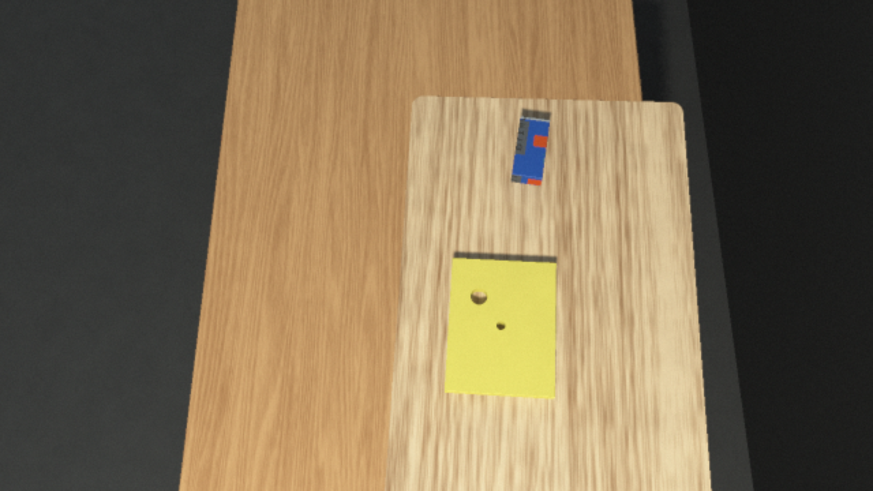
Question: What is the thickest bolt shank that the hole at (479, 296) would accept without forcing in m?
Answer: 0.02

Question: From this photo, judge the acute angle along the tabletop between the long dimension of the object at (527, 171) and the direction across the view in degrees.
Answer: 80

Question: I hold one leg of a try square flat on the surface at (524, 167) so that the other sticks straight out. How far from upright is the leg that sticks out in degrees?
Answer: 0

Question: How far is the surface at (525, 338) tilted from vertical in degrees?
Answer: 90

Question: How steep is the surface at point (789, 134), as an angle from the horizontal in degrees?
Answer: 90

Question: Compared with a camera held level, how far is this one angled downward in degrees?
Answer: 70

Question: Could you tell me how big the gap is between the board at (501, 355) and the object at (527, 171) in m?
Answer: 0.11

